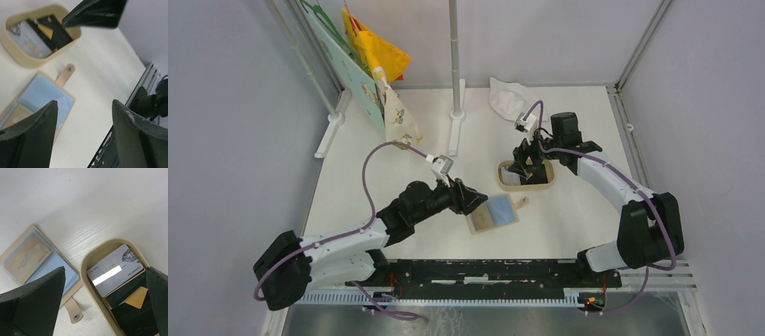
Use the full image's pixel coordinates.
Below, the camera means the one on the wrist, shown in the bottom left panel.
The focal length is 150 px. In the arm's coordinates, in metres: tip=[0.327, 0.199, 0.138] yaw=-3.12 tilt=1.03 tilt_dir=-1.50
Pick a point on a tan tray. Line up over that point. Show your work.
Tan tray: at (88, 259)
Where the gripper would land: (111, 271)
Error right in the image ≈ -0.038 m
Error up in the image ≈ 0.021 m
Image right, in the arm's axes = (cos(yaw), sin(yaw)) = (cos(-3.12), sin(-3.12)) = (-1.000, -0.022)
Image up, in the arm's axes = (-sin(yaw), cos(yaw)) = (0.022, -1.000)
Move = error right × image right + error up × image up = -0.038 × (-1.000, -0.022) + 0.021 × (0.022, -1.000) = (0.038, -0.020) m
Goal = tip + move = (0.327, 0.199) + (0.038, -0.020) = (0.365, 0.179) m
Distance to move = √(0.038² + (-0.020)²) = 0.043 m
Lined up already (within 0.02 m)? 0.043 ≥ 0.02, so no
